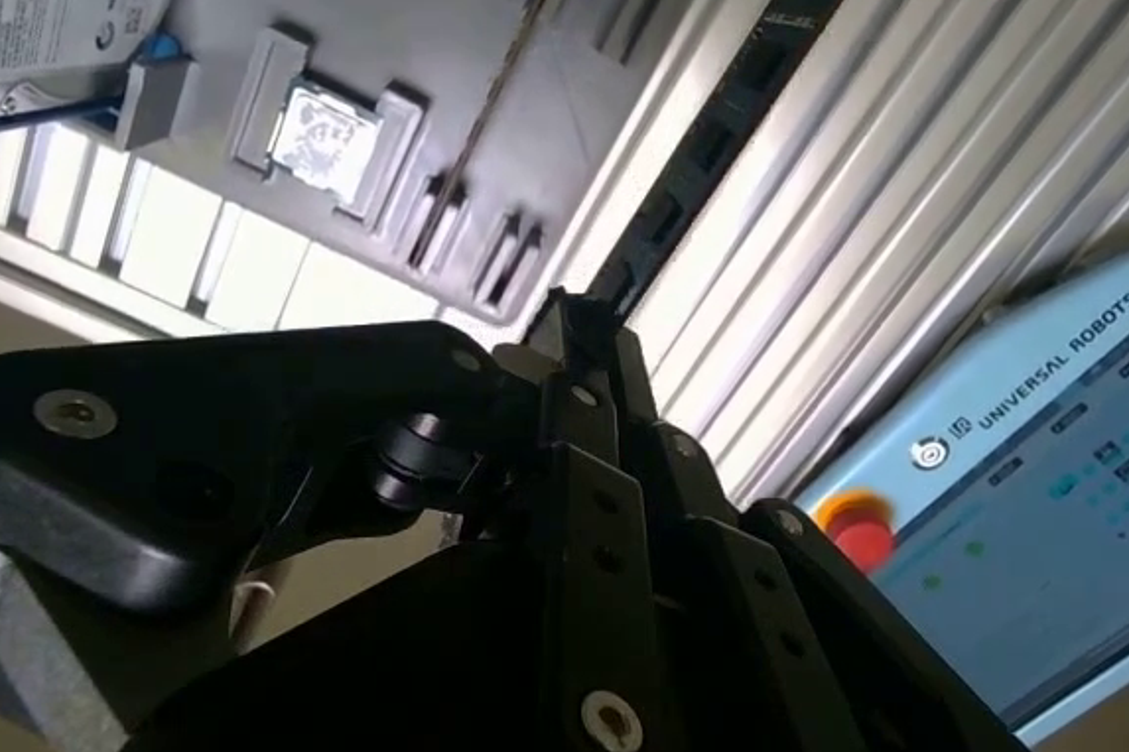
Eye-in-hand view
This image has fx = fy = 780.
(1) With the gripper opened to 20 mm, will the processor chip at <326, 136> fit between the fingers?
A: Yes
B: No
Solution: B
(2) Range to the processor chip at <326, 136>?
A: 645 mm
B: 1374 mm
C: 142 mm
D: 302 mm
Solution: D
